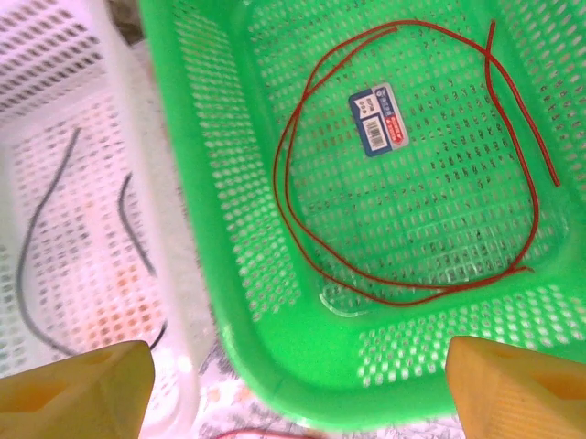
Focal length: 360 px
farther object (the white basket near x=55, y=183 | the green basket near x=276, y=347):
The white basket
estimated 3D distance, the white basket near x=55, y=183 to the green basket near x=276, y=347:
11.7 inches
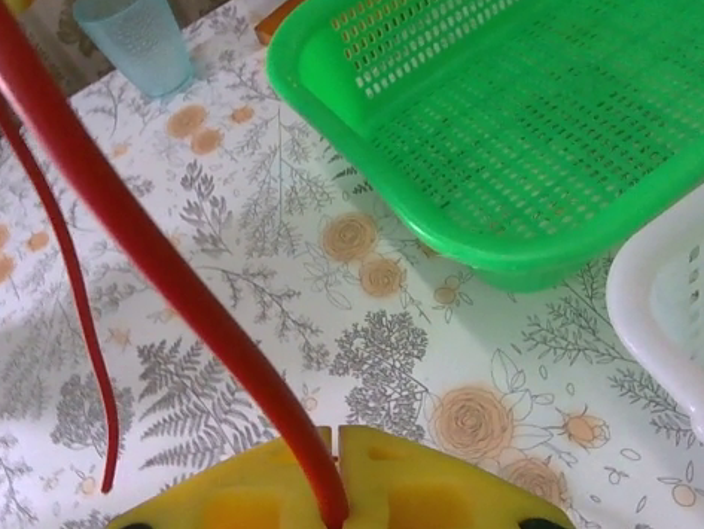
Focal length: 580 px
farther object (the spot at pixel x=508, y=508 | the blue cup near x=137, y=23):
The blue cup near x=137, y=23
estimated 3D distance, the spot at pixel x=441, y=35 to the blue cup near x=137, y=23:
9.8 inches
